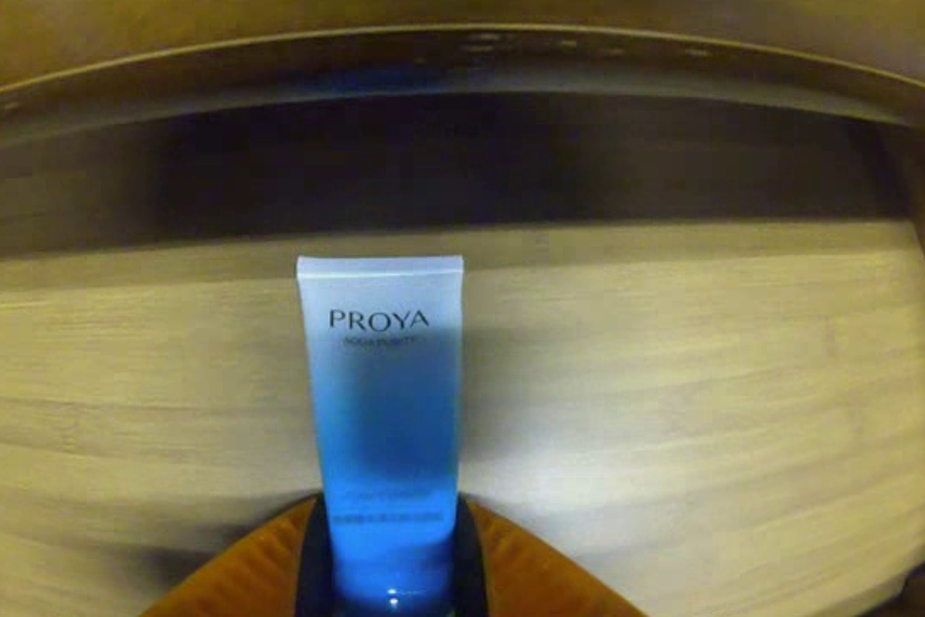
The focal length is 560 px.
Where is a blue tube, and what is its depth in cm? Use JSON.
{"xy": [381, 301], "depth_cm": 11.0}
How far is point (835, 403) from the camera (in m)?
0.145
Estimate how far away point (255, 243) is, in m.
0.170
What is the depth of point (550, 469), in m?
0.148
